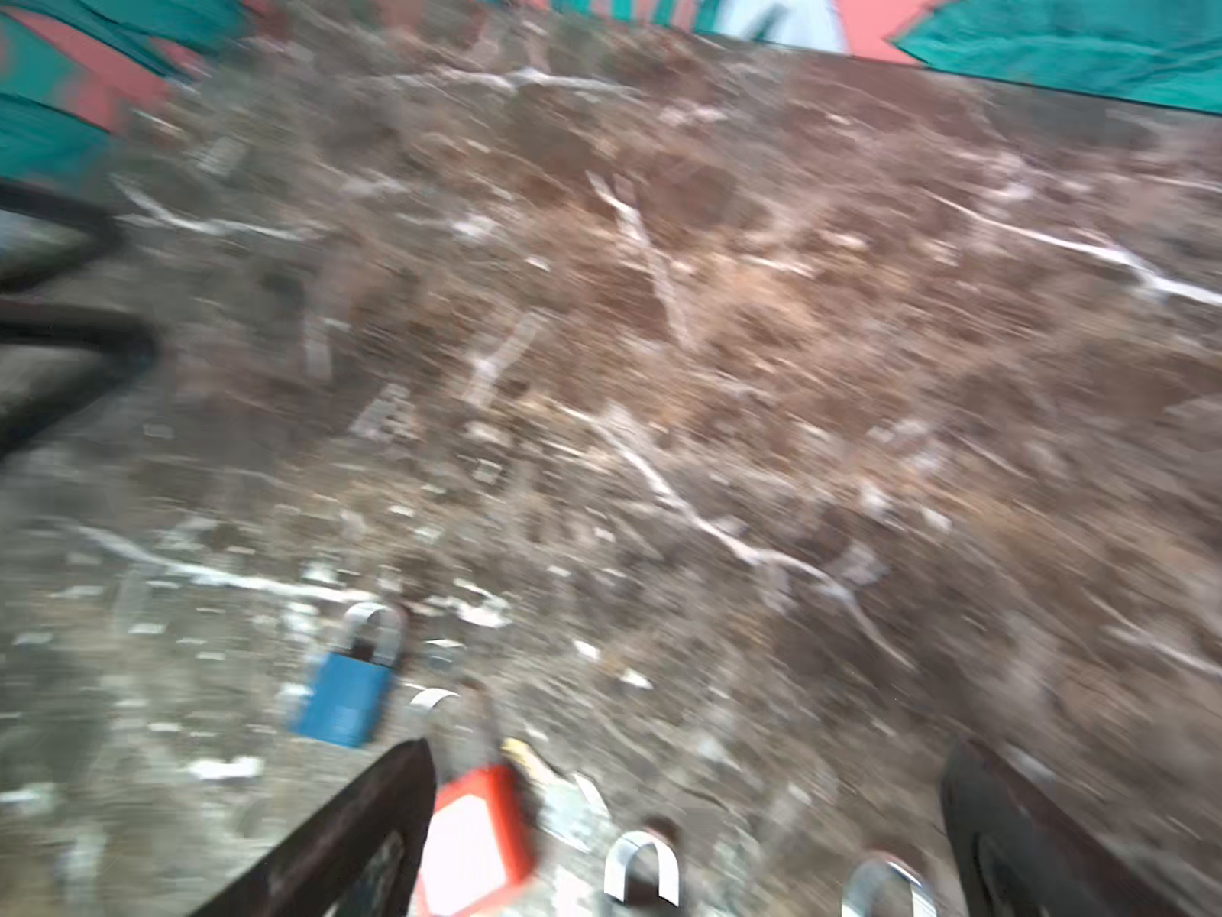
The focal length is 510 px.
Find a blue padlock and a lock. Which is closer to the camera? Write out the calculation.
Blue padlock: pixel (341, 714), depth ≈ 23.7 cm
Lock: pixel (636, 838), depth ≈ 21.5 cm
Comparison: 21.5 < 23.7
Answer: lock
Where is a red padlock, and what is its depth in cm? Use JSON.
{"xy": [478, 864], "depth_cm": 20.3}
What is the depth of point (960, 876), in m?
0.086
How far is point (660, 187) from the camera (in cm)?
36.6
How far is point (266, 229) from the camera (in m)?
0.393
